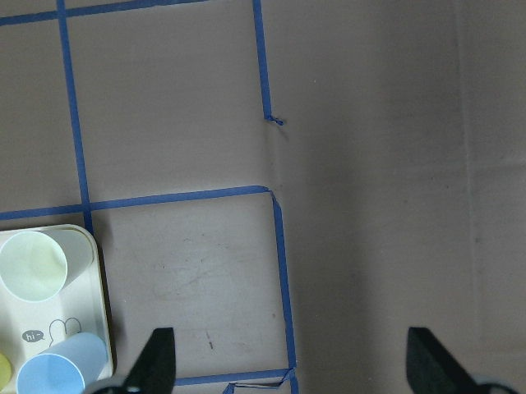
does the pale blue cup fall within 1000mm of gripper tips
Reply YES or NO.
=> YES
